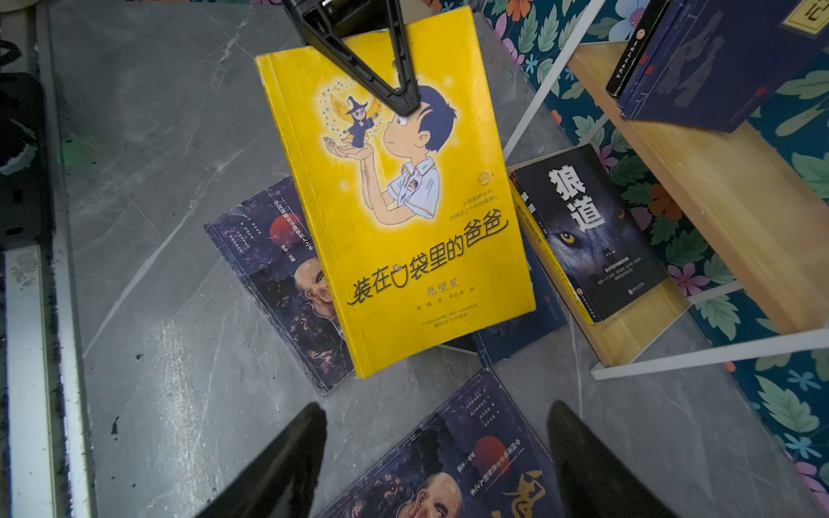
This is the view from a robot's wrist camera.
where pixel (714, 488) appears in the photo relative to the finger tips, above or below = Below
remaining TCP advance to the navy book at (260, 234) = 23.0 centimetres
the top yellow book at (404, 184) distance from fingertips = 15.0 centimetres
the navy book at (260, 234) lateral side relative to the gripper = Left
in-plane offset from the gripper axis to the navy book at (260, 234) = Left 18.4 centimetres, then down 4.1 centimetres
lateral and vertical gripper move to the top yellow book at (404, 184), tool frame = Left 1.8 centimetres, then up 3.3 centimetres
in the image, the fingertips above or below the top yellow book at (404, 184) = Below
